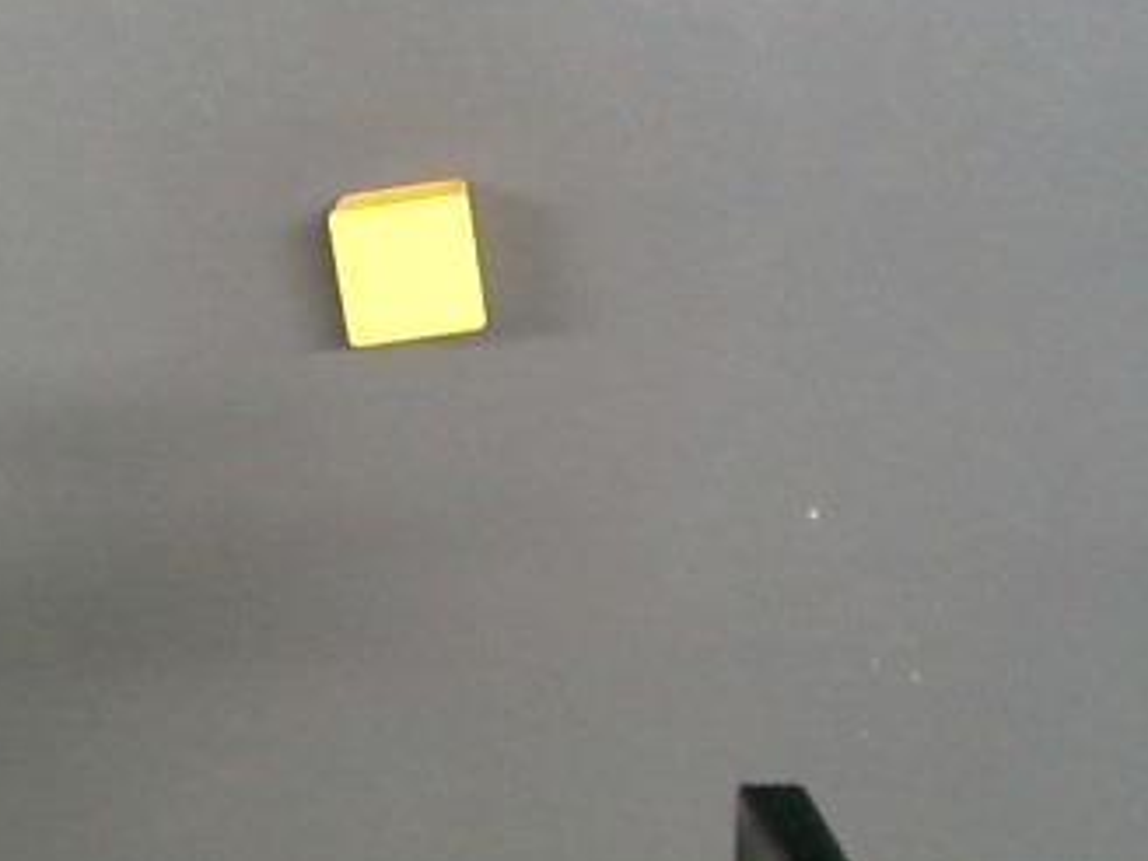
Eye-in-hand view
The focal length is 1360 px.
- will need to grip the small bright yellow cube block at <404, 243>, how wide is it
- 5.0 cm
- I want to know how far the small bright yellow cube block at <404, 243> is from the camera.
- 48.5 cm
